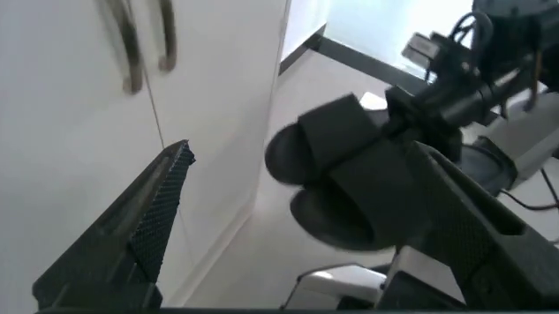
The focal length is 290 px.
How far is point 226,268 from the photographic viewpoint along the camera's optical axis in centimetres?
84.8

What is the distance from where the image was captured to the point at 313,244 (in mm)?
940

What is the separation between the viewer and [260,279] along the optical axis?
84.4cm

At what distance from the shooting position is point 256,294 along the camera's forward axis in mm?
815

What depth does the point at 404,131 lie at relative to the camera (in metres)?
0.328

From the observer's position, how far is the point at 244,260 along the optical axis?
871mm

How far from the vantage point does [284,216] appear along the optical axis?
0.990 m

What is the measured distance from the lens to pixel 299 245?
93.3cm

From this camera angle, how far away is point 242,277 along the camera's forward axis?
0.838m

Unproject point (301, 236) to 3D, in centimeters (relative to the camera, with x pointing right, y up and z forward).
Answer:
(7.3, -26.4, 95.1)
